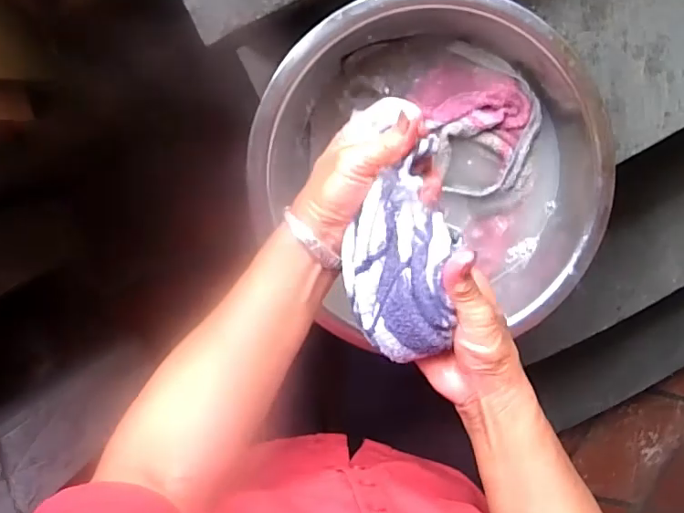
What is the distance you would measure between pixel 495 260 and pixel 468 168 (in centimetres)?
10.2

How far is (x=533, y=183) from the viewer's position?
558 mm

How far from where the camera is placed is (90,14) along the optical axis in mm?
724

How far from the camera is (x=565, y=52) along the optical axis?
0.457m

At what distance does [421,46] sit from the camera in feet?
1.765

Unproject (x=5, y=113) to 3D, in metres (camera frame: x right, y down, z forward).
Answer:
(-0.428, -0.174, 0.611)

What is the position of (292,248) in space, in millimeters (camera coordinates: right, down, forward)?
(-34, -6, 384)

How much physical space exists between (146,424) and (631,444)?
1.269m

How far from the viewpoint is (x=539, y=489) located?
1.201 ft

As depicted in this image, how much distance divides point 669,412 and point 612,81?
3.286 ft

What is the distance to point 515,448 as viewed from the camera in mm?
375

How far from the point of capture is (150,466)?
0.338m

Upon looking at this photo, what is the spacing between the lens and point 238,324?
367mm

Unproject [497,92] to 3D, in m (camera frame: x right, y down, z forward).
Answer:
(0.158, -0.155, 0.527)

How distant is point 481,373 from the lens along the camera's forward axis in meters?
0.380
